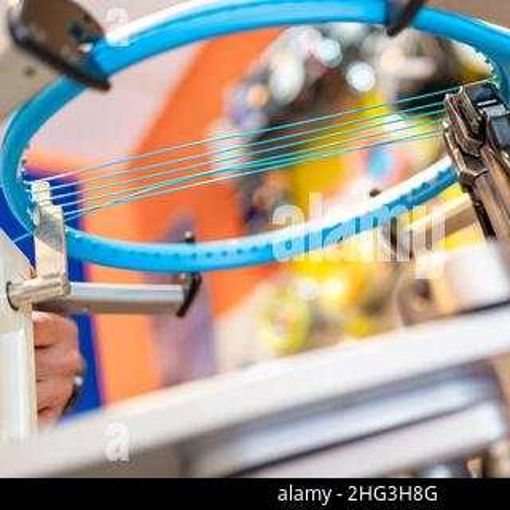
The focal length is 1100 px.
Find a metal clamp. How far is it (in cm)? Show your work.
Position in the image: (88, 295)
Endpoints: (35, 258), (185, 313)
Size in the image = √((185 - 35)² + (313 - 258)²) = 160 px
Actual size ≈ 9.9 cm
Distance from the camera = focal length · actual size / size in the image = 1100 · 9.9 / 160 = 68.1 cm
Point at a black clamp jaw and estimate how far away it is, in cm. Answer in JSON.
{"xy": [493, 163], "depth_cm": 59.5}
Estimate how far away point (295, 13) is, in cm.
55.2
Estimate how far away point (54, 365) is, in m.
0.75
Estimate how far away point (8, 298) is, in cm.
64.9
